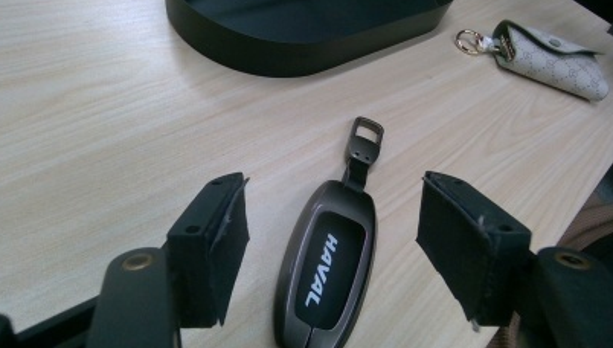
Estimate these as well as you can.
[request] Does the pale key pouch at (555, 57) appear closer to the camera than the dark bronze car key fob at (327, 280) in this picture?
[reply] no
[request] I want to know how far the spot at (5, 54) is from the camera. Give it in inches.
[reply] 7.4
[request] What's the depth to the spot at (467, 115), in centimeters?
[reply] 26.9
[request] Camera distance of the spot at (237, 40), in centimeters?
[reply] 21.0
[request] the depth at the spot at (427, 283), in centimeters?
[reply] 17.8
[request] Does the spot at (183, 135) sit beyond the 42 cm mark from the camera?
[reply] no
